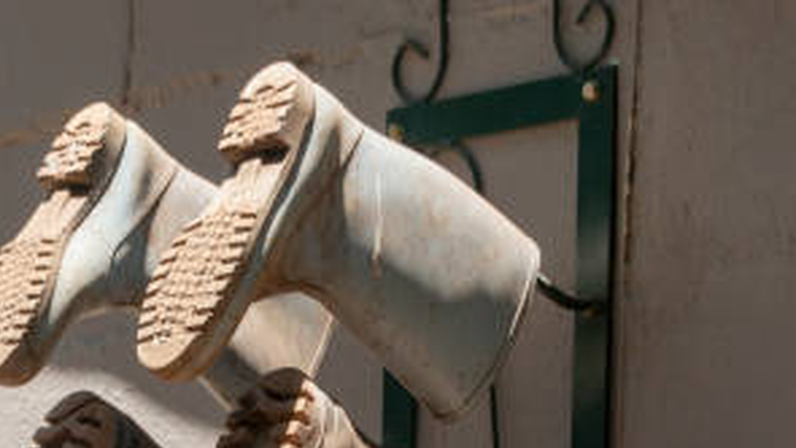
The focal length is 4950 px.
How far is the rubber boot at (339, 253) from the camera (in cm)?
379.5
